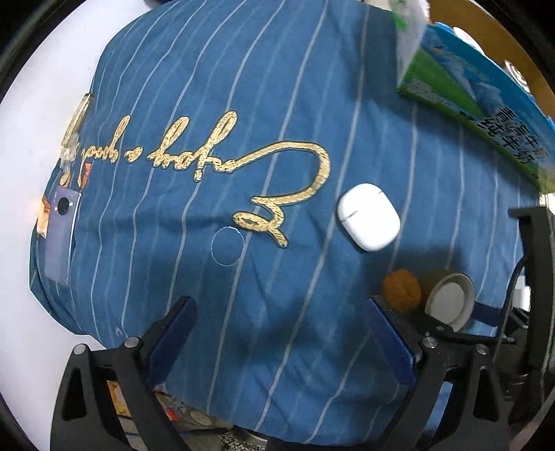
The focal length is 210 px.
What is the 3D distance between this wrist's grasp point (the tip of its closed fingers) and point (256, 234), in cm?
7.2

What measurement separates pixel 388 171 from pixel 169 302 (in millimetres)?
263

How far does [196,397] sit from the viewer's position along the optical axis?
20.6cm

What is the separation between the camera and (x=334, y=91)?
18.1 cm

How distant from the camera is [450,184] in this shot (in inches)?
6.55

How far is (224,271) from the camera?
0.640 feet

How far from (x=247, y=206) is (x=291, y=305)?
0.322 feet

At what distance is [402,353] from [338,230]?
0.427 ft

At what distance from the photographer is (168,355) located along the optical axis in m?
0.067

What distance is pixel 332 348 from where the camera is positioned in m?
0.182

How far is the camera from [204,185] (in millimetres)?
193

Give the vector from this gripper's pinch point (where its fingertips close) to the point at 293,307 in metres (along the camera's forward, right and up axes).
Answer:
(0.055, 0.014, -0.032)

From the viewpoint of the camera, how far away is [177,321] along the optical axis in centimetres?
7.9

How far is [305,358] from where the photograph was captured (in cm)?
18.9

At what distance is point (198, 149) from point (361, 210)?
6.68 inches

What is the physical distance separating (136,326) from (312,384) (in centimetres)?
22.5

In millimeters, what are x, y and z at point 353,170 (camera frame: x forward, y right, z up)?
(180, 68, 58)

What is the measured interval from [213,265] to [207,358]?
0.368 ft

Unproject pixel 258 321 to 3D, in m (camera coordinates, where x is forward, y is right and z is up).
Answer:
(0.191, -0.019, -0.084)

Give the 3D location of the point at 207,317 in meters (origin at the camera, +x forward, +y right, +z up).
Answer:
(0.200, -0.074, -0.087)

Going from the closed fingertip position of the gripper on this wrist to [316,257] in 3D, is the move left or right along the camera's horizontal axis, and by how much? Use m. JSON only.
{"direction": "right", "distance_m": 0.033}

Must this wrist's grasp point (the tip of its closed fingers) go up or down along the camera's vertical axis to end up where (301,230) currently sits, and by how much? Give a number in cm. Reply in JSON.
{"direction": "up", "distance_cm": 3.8}
